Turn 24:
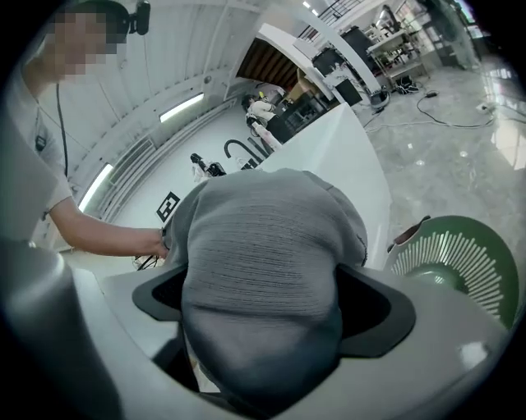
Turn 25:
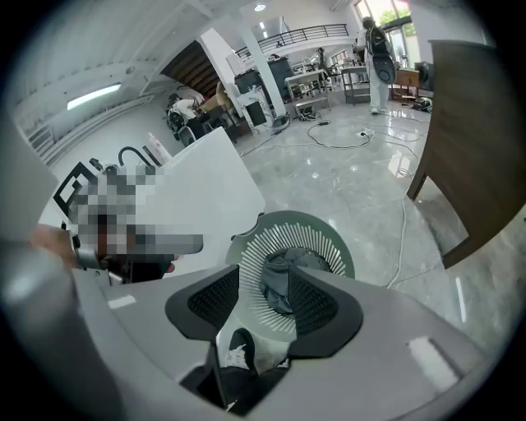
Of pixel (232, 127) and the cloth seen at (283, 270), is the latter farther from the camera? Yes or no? No.
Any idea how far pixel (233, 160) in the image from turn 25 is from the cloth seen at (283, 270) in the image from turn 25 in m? 0.53m.
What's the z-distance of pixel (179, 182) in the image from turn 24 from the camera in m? 2.81m.
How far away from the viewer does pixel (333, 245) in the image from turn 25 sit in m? 0.31m.
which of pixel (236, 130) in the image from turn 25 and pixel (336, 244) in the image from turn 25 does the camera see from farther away Pixel (236, 130) in the image from turn 25.
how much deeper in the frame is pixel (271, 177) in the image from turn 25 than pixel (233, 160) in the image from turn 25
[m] 0.47m.
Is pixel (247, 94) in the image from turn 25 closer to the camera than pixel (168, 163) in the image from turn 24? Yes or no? Yes.
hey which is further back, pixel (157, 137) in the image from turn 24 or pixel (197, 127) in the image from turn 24 Pixel (197, 127) in the image from turn 24.
